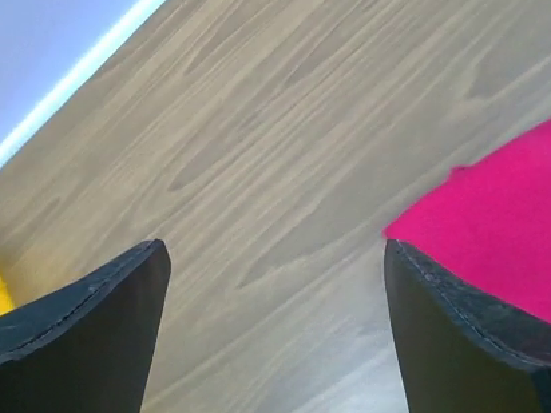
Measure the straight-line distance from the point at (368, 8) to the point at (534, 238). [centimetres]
18.5
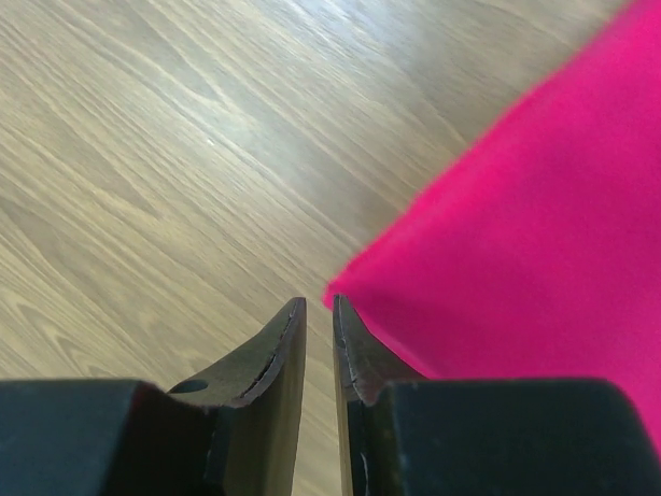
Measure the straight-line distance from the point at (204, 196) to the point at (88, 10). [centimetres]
10.1
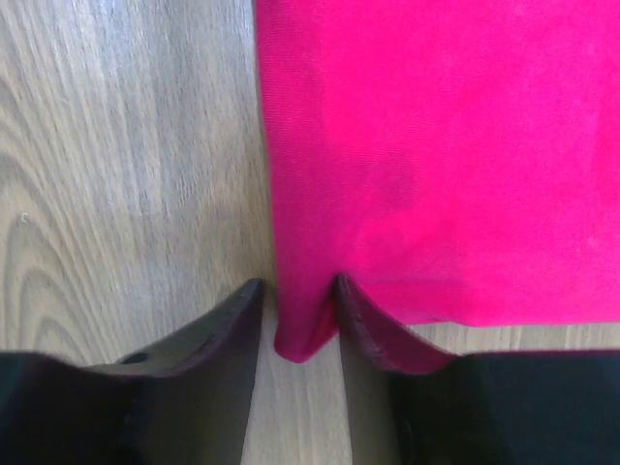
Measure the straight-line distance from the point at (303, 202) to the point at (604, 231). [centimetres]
12.2
